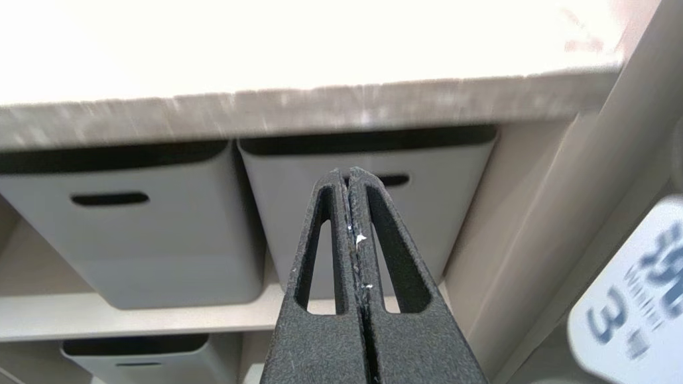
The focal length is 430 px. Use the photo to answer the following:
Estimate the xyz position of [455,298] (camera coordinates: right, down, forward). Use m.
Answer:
(0.152, 0.144, 0.591)

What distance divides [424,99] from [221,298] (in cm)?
44.5

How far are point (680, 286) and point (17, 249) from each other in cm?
84.1

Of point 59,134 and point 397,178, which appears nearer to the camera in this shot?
point 59,134

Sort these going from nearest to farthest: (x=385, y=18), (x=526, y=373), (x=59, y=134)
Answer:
(x=59, y=134) < (x=385, y=18) < (x=526, y=373)

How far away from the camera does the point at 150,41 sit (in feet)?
0.971

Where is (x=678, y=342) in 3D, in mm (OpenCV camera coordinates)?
(167, 75, 223)

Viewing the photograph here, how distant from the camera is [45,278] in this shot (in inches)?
24.99

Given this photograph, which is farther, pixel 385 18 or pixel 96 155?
pixel 96 155

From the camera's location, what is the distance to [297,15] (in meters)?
0.320

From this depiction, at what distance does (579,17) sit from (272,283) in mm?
494

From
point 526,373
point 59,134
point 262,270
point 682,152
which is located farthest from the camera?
point 262,270

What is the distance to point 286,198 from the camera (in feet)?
1.440

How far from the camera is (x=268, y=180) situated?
1.370 ft

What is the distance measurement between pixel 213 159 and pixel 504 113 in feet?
0.817

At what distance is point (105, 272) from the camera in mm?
523

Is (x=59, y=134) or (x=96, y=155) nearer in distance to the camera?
(x=59, y=134)

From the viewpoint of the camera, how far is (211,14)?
326 millimetres

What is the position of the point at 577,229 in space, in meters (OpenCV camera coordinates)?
(0.207, 0.033, 0.390)

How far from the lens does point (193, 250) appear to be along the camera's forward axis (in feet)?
1.627

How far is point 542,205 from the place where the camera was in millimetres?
372

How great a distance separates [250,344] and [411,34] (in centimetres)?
85.4

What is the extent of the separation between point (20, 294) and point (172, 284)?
0.274 meters
